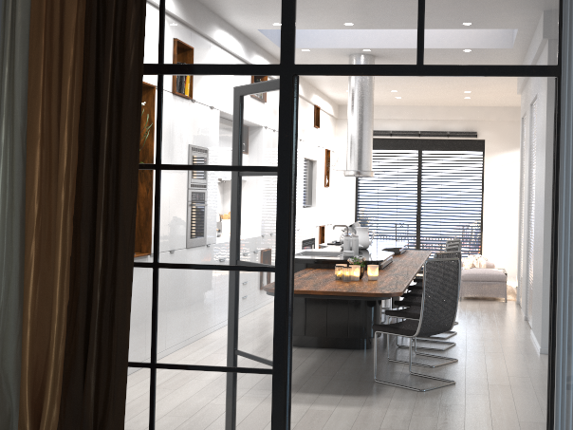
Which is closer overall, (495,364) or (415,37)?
(415,37)

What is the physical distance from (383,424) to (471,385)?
1.43 meters

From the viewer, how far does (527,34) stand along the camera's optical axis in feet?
13.3

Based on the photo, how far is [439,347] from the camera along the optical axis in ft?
27.4

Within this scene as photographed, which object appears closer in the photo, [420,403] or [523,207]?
[420,403]

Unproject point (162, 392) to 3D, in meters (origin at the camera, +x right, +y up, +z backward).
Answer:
(-0.64, -0.92, -4.48)

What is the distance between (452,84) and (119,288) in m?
10.2

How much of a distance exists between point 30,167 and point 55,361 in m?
0.95

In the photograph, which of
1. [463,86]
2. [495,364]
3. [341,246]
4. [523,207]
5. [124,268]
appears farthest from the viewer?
[463,86]

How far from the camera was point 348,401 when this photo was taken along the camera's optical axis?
6.10 m

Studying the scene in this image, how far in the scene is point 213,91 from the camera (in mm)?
4395

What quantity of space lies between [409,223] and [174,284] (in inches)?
503

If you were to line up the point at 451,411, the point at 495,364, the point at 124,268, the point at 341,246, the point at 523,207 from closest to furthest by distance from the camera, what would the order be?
the point at 124,268 < the point at 451,411 < the point at 495,364 < the point at 341,246 < the point at 523,207

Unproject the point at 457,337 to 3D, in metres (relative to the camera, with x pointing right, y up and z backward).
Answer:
(1.85, -1.32, -8.99)

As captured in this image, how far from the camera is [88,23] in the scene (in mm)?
4219

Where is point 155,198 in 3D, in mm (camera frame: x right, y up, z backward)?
(-681, 85, -4464)

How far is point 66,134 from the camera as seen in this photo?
4.21 m

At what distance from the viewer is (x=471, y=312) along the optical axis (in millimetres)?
10979

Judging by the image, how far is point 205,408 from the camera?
4428 mm

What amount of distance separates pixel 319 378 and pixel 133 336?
8.88ft

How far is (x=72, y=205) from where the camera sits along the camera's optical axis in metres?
4.26

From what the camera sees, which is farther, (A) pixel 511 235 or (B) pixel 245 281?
(A) pixel 511 235

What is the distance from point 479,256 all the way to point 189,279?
35.7 ft
